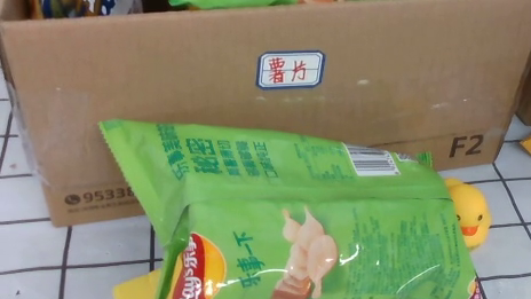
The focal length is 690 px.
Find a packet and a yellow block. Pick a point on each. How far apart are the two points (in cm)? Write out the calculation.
Packet: at (291, 233), depth ≈ 34.2 cm
Yellow block: at (133, 294), depth ≈ 35.9 cm
Gap across the image ≈ 9.0 cm
Depth gap = 35.9 - 34.2 = 1.7 cm
Total distance = √(gap across the image² + depth gap²) = √(9.0² + 1.7²) = 9.2 cm
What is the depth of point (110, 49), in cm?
35.2
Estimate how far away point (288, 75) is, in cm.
39.5
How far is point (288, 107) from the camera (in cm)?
41.2
